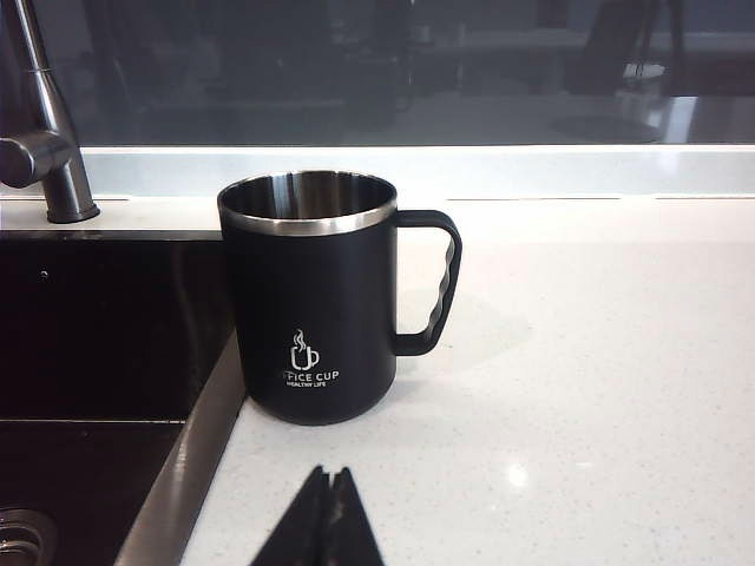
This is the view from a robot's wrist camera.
Q1. If every pixel's x is replaced by image width minus x, does the mug then sit to the right or left of the faucet?
A1. left

Q2. From the middle of the image, which direction, right or left, should a sideways sweep go so that it reaches the border having never met the faucet?
A2. right

Q3. Does `assert z(the handle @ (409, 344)) >= z(the faucet)` pass, with z the distance along the camera's optical axis?
A3. no

